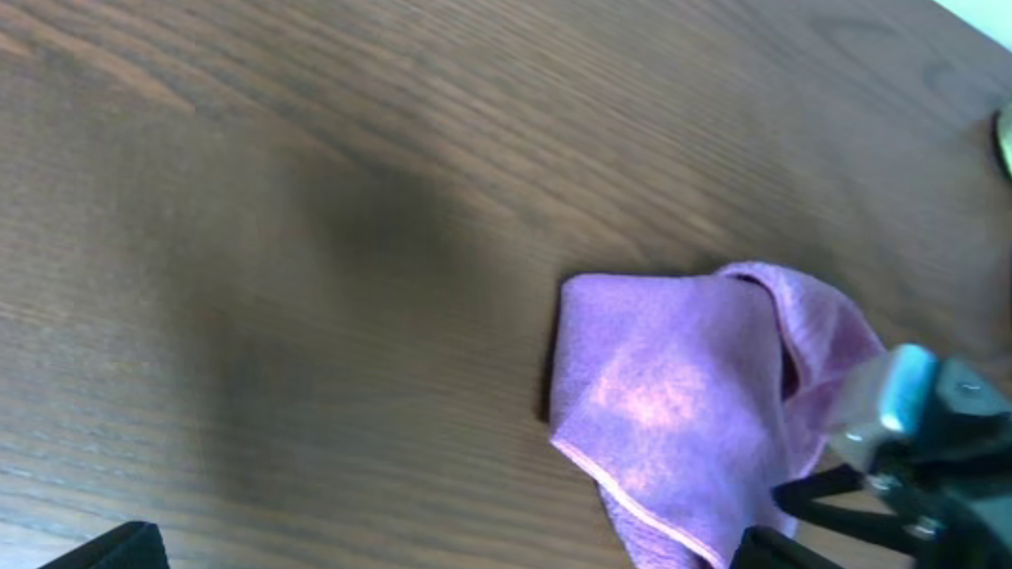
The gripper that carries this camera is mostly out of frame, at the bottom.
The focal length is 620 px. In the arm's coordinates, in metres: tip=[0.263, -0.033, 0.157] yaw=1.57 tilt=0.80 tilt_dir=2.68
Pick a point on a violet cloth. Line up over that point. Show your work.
Violet cloth: pixel (705, 359)
Going straight down, the gripper lands at: (265, 515)
Error right in the image: about 0.202 m
Error up in the image: about 0.074 m
Image right, in the arm's axes = (cos(yaw), sin(yaw)) = (cos(1.57), sin(1.57)) = (0.001, 1.000)
Image up, in the arm's axes = (-sin(yaw), cos(yaw)) = (-1.000, 0.001)
Move = error right * image right + error up * image up = 0.202 * (0.001, 1.000) + 0.074 * (-1.000, 0.001) = (-0.074, 0.202) m
Goal = tip + move = (0.263, -0.033) + (-0.074, 0.202) = (0.189, 0.169) m
Distance to move = sqrt((-0.074)^2 + 0.202^2) = 0.215 m
Lined up to begin with (within 0.02 m)? 0.215 >= 0.02, so no
